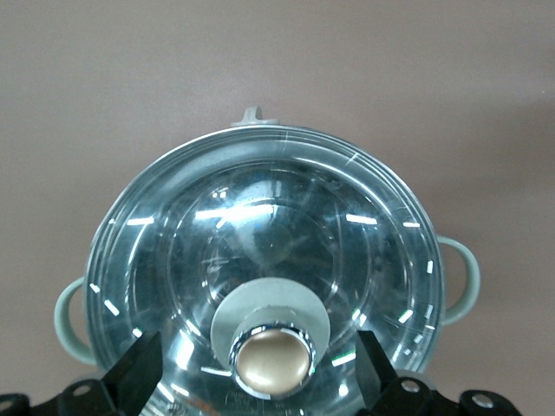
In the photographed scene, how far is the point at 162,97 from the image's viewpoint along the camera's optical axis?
330 millimetres

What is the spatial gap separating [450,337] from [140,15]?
470mm

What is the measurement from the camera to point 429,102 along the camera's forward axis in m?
0.342

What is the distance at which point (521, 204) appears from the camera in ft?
1.185

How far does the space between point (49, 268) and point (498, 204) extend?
483mm

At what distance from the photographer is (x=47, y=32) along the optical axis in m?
0.316

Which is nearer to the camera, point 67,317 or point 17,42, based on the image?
point 67,317

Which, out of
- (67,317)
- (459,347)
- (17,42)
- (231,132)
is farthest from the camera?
(459,347)

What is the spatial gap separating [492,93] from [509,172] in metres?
0.085

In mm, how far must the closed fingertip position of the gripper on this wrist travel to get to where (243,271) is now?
59

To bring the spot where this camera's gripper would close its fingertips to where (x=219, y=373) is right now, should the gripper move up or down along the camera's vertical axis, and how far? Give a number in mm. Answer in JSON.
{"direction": "down", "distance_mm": 47}

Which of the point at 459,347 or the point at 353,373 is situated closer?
the point at 353,373

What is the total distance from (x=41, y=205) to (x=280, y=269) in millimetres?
278

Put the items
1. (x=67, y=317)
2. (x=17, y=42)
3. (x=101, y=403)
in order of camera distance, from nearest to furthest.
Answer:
1. (x=101, y=403)
2. (x=67, y=317)
3. (x=17, y=42)

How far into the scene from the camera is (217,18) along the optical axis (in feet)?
1.055

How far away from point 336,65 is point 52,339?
417 millimetres

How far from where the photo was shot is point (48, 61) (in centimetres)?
32.0

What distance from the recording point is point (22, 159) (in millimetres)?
332

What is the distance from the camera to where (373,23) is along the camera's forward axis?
1.079 ft

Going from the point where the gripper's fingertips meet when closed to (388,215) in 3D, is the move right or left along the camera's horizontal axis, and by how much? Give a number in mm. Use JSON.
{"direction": "right", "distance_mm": 76}

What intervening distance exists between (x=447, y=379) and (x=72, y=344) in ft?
1.275

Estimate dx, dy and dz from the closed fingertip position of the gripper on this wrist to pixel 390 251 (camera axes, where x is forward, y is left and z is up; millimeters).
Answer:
(46, -80, 37)

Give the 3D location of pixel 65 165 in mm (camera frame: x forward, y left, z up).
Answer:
(335, 216, 47)

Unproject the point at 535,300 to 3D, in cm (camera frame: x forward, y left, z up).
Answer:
(37.8, -29.0, -10.1)

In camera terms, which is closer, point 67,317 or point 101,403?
point 101,403

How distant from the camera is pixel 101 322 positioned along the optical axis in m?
0.218

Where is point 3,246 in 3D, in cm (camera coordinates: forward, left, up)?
(34.5, 28.6, -3.6)
